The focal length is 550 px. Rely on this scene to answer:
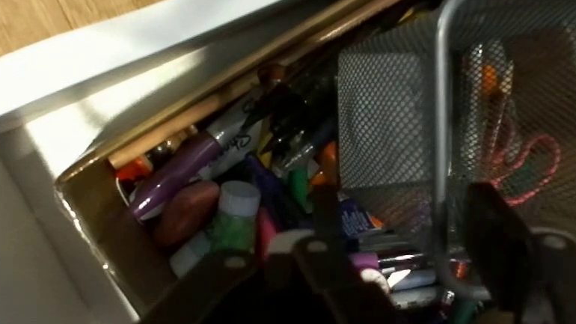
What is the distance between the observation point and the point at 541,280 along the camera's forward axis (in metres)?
0.10

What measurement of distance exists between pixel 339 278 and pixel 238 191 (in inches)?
6.09

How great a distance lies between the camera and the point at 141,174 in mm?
258

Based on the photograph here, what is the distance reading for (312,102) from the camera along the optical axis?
0.26 metres

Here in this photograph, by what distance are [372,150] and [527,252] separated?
0.11m

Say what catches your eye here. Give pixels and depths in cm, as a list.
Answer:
- cardboard box (98, 214): 22.9 cm

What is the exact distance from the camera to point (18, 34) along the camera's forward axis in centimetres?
60.3

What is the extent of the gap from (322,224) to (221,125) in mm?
124

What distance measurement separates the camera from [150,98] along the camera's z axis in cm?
30.4

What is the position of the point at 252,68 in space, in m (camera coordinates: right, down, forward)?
(-0.016, -0.043, 0.250)

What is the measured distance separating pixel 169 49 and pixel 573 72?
18.8 cm

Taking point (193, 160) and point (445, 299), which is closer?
point (193, 160)

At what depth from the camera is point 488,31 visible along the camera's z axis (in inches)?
9.84

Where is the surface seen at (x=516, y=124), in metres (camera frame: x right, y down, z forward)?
(0.130, -0.021, 0.308)

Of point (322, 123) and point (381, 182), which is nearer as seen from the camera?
point (381, 182)

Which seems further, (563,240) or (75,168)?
(75,168)

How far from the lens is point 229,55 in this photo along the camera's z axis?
310 millimetres

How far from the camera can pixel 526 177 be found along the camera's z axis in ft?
1.01
